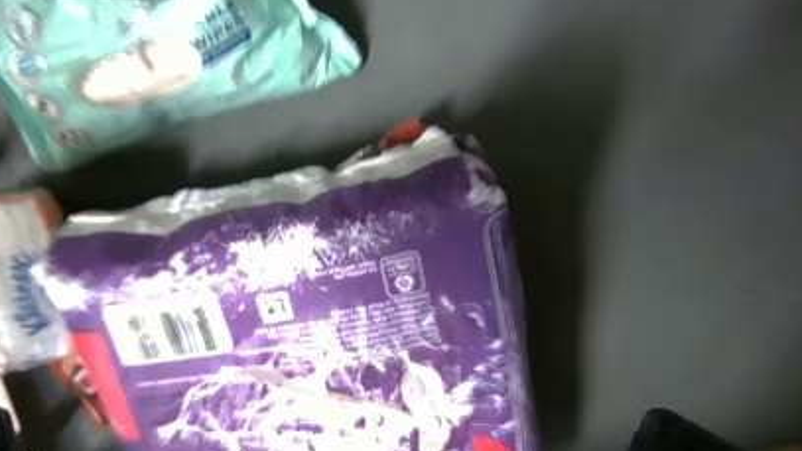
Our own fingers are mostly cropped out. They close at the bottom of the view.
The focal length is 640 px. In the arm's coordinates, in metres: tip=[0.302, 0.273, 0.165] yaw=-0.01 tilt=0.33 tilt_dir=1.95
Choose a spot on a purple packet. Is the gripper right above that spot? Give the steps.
Purple packet: pixel (290, 306)
Going straight down, the gripper lands at: (353, 309)
Offset right in the image: about -0.017 m
Offset up in the image: about 0.001 m
Image right, in the arm's axes = (cos(yaw), sin(yaw)) = (cos(-0.01), sin(-0.01)) = (1.000, -0.010)
Image up, in the arm's axes = (-sin(yaw), cos(yaw)) = (0.010, 1.000)
Move = offset right * image right + offset up * image up = -0.017 * (1.000, -0.010) + 0.001 * (0.010, 1.000) = (-0.017, 0.001) m
Target = tip + move = (0.302, 0.273) + (-0.017, 0.001) = (0.285, 0.274) m
Distance to move = sqrt((-0.017)^2 + 0.001^2) = 0.017 m
Lined up (within 0.02 m)? 0.017 < 0.02, so yes
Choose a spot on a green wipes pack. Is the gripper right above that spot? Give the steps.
Green wipes pack: pixel (111, 64)
Going straight down, the gripper lands at: (353, 309)
Offset right in the image: about -0.082 m
Offset up in the image: about 0.066 m
Image right, in the arm's axes = (cos(yaw), sin(yaw)) = (cos(-0.01), sin(-0.01)) = (1.000, -0.010)
Image up, in the arm's axes = (-sin(yaw), cos(yaw)) = (0.010, 1.000)
Move = offset right * image right + offset up * image up = -0.082 * (1.000, -0.010) + 0.066 * (0.010, 1.000) = (-0.081, 0.067) m
Target = tip + move = (0.302, 0.273) + (-0.081, 0.067) = (0.221, 0.340) m
Distance to move = sqrt((-0.081)^2 + 0.067^2) = 0.105 m
Lined up (within 0.02 m)? 0.105 >= 0.02, so no
